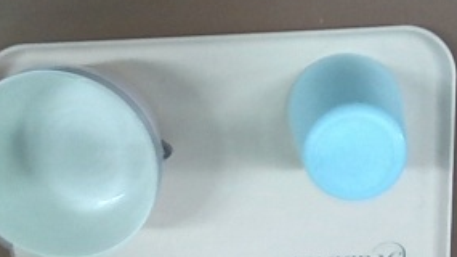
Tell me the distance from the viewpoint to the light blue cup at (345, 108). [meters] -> about 0.329 m
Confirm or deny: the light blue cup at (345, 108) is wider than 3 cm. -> yep
